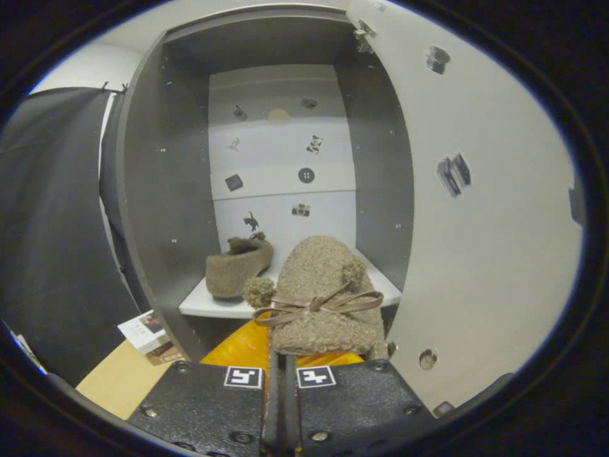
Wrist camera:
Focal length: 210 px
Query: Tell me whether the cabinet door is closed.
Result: No, the cabinet door is open.
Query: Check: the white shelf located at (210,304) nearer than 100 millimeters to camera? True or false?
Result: false
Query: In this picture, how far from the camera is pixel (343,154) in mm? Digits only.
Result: 474
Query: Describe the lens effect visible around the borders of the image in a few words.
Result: Fisheye distortion with dark, rounded edges.
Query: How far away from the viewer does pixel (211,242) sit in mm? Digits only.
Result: 449
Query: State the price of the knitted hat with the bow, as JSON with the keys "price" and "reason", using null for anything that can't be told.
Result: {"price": null, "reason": "The photo doesn't show what the hat costs."}
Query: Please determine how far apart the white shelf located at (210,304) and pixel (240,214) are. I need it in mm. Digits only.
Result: 278
